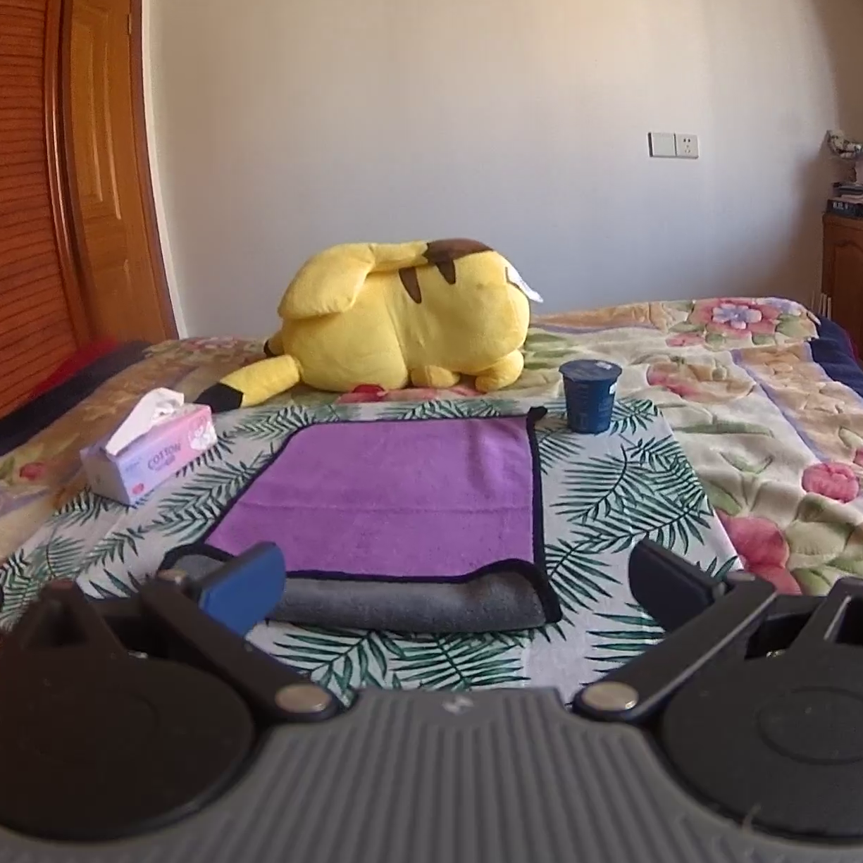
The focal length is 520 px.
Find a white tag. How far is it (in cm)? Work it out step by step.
Position in the image: (513, 273)
Edges: (506, 268), (537, 302)
Span in pixels = √((537 - 506)² + (302 - 268)²) = 46 px
Actual span ≈ 6.8 cm
Distance from the camera = focal length · actual span / span in pixels = 520 · 6.8 / 46 = 76.9 cm
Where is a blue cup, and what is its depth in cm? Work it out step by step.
Position in the image: (591, 382)
Edges: (590, 360), (590, 433)
Span in pixels = 433 - 360 = 73 px
Actual span ≈ 7.8 cm
Distance from the camera = focal length · actual span / span in pixels = 520 · 7.8 / 73 = 55.6 cm
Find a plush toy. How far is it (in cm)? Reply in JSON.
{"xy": [380, 315], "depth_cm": 73.5}
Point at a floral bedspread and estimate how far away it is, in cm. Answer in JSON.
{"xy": [818, 493], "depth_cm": 41.2}
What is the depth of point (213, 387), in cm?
69.2
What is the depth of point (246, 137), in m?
1.559
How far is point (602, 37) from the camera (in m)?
1.286
